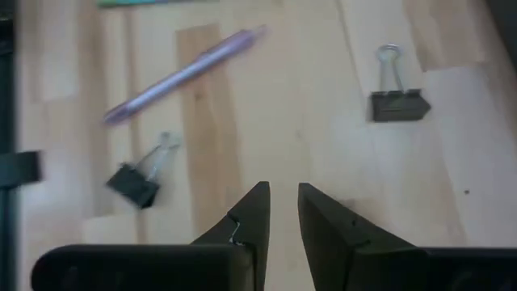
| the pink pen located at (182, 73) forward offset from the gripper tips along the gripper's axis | 0.11 m. |
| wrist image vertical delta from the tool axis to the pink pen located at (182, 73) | 0.04 m up. |
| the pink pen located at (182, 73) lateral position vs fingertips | 0.07 m left. |
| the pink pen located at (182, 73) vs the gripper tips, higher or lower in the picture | Higher. |
